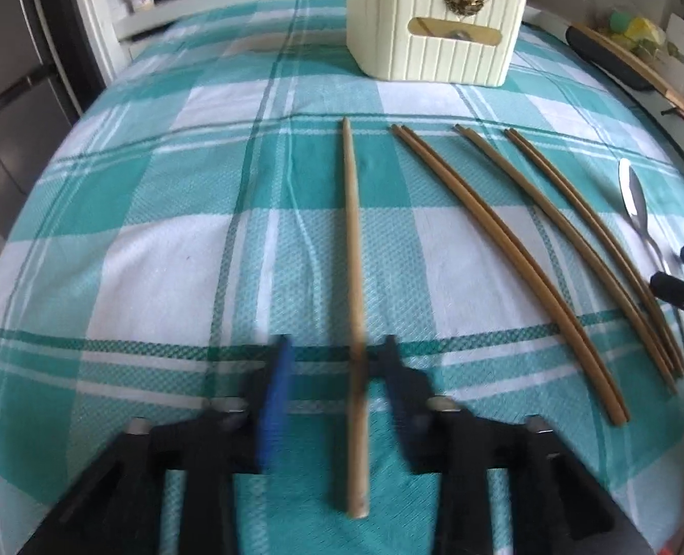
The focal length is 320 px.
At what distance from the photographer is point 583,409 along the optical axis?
0.362ft

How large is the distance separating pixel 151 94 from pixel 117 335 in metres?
0.28

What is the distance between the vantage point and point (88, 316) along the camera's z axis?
0.433ft

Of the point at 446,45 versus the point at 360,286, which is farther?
the point at 446,45

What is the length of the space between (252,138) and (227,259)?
0.333 feet

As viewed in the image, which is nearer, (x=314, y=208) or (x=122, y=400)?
(x=122, y=400)

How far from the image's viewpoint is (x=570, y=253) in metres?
0.15

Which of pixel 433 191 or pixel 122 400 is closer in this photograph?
pixel 122 400

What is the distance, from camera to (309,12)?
404mm

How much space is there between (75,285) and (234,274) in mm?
108

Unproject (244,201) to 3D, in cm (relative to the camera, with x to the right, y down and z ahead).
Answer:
(-5.5, -4.3, 17.1)

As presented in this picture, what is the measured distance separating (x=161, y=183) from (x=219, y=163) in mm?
43

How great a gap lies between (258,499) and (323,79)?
308 millimetres

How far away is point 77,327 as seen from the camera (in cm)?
12.8

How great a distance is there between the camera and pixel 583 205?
0.18 m

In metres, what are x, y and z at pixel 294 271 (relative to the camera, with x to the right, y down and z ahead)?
(-0.022, -0.003, 0.148)

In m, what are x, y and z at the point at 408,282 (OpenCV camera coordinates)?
(0.031, 0.003, 0.147)

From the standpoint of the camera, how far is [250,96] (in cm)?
23.5

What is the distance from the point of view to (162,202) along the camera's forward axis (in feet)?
0.56

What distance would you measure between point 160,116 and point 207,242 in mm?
173

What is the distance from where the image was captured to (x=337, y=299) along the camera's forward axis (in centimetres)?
14.2

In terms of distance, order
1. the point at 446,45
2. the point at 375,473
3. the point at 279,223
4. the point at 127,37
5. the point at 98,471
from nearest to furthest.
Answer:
the point at 98,471
the point at 375,473
the point at 279,223
the point at 446,45
the point at 127,37

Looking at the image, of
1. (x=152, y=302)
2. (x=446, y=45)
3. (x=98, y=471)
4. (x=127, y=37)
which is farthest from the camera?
(x=127, y=37)
